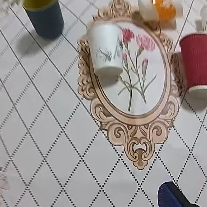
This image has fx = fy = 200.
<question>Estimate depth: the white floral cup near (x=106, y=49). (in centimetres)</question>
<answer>34.7 centimetres</answer>
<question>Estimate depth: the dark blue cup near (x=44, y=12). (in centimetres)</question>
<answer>34.3 centimetres</answer>
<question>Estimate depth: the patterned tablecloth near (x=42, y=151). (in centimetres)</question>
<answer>34.4 centimetres</answer>
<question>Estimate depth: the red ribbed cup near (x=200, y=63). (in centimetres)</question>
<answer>33.4 centimetres</answer>
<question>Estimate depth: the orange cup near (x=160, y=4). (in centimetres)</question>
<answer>38.6 centimetres</answer>
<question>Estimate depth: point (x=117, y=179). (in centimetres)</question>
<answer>32.7 centimetres</answer>
